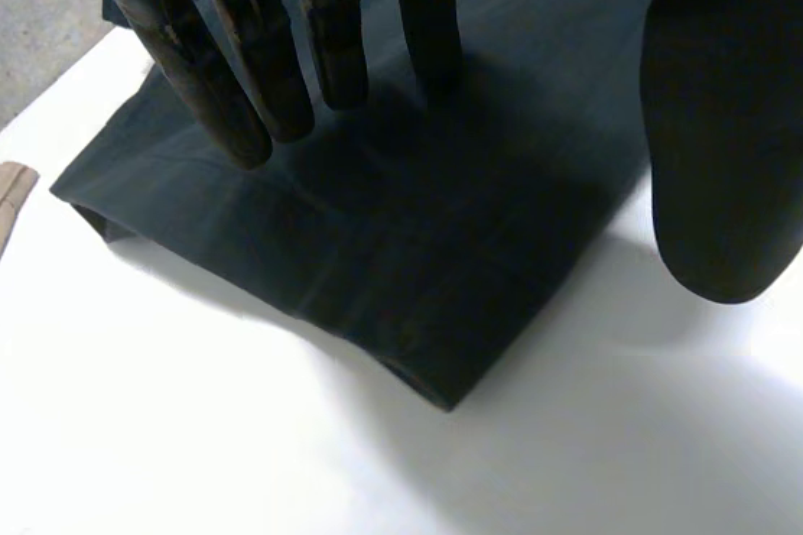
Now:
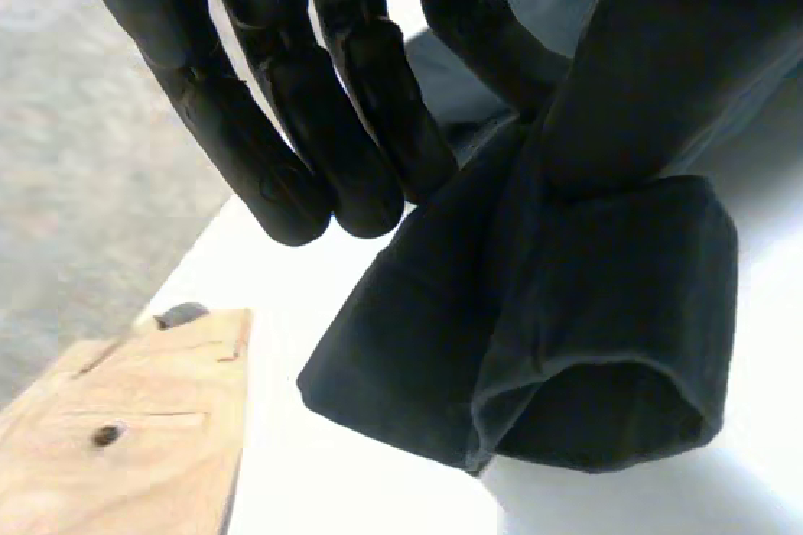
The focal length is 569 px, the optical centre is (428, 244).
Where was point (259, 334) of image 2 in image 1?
[34, 197]
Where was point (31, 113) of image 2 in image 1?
out of view
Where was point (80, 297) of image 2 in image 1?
out of view
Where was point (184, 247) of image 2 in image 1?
out of view
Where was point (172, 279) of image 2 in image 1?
out of view
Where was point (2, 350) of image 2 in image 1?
out of view
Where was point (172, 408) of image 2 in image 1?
out of view
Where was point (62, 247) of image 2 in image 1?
out of view
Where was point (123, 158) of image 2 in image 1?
out of view
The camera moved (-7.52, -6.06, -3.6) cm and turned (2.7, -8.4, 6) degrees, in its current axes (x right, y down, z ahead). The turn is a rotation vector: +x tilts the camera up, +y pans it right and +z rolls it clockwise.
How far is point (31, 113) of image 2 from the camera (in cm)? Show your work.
Same point in image 1: out of view, so can't triangulate
Depth by eye ~ 58.3 cm
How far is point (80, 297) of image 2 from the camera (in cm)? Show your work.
Same point in image 1: out of view, so can't triangulate
Depth by eye ~ 64.3 cm
